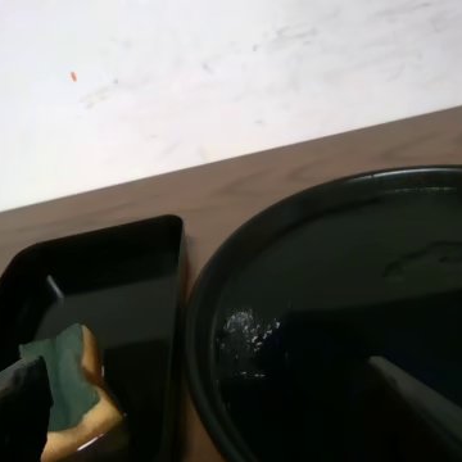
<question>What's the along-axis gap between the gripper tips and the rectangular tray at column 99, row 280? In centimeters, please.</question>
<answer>Approximately 30.1 centimeters</answer>
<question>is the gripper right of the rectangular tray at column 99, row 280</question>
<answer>Yes</answer>
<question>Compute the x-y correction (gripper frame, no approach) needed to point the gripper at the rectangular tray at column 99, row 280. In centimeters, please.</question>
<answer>10.9 centimeters to the left, 16.7 centimeters down</answer>
